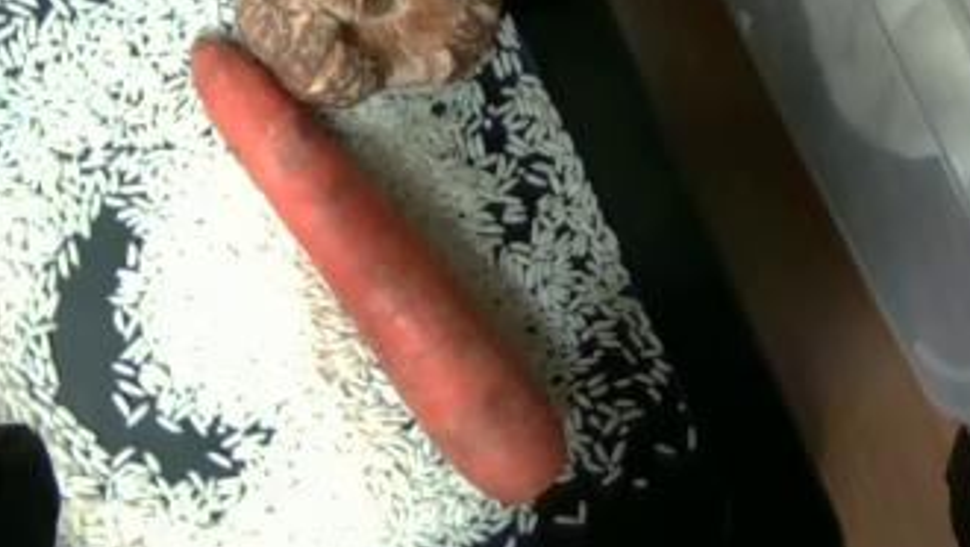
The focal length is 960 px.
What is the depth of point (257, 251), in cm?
23.8
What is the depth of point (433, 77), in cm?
24.2
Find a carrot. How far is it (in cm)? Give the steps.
Pixel: (477, 401)
Endpoints: (195, 49), (545, 487)
Size in pixels = sqrt((545 - 195)**2 + (487 - 49)**2) = 561 px
Physical size ~ 13.5 cm
Distance = focal length * physical size / size in pixels = 960 * 13.5 / 561 = 23.1 cm
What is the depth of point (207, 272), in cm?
23.4
